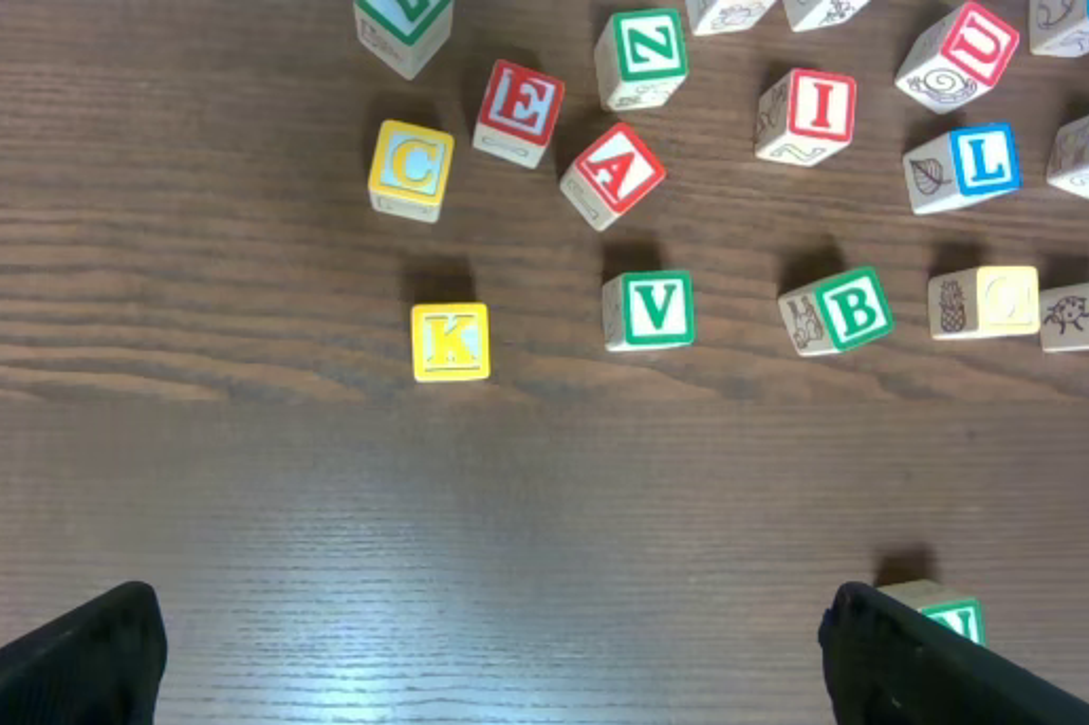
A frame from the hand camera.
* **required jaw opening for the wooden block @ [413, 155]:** 3 centimetres
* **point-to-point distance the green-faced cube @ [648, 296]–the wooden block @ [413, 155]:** 11 centimetres
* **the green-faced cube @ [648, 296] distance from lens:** 28 centimetres
